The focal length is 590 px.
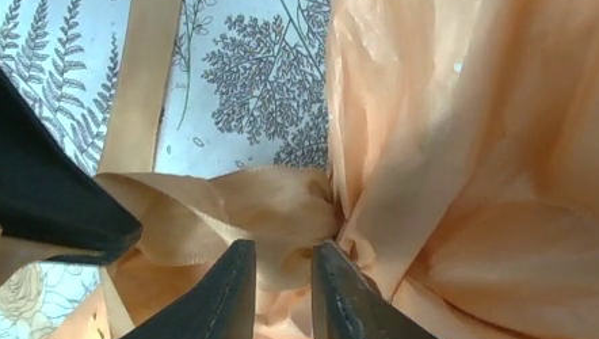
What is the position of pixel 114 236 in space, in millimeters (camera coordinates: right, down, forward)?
(-48, 17, 149)

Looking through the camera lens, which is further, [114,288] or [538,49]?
[114,288]

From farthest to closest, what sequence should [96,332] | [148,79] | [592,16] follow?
[148,79]
[96,332]
[592,16]

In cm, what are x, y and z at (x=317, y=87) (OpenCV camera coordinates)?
(0.7, -3.0, 21.8)

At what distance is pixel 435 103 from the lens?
0.129 meters

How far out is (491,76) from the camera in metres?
0.126

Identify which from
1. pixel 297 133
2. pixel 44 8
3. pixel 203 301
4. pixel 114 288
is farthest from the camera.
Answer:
pixel 44 8

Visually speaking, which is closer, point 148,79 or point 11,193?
point 11,193

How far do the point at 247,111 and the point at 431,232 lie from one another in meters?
0.099

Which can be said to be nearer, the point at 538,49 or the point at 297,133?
the point at 538,49

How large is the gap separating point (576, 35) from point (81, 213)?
0.402 feet

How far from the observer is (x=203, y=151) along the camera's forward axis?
0.238 metres

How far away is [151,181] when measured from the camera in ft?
0.533

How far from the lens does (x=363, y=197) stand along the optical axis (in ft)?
0.509

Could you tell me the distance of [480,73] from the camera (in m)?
0.123

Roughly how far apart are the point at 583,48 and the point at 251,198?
0.091 metres

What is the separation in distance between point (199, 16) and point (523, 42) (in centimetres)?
14.5

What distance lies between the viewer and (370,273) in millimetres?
158

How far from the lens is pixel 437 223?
0.484 ft

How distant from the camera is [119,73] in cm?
25.5

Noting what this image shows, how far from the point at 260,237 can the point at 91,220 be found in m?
0.044

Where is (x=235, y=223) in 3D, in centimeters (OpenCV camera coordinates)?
(-1.8, 1.5, 16.0)

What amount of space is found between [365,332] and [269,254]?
75 millimetres
